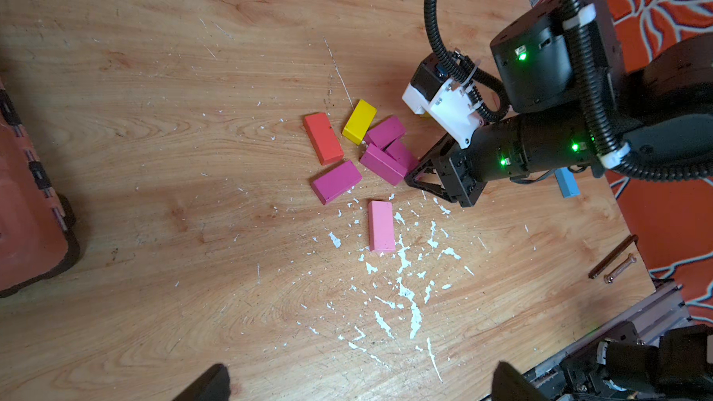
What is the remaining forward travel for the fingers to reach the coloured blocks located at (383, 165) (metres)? The coloured blocks located at (383, 165) is 0.278 metres ahead.
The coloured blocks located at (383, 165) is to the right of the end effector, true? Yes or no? Yes
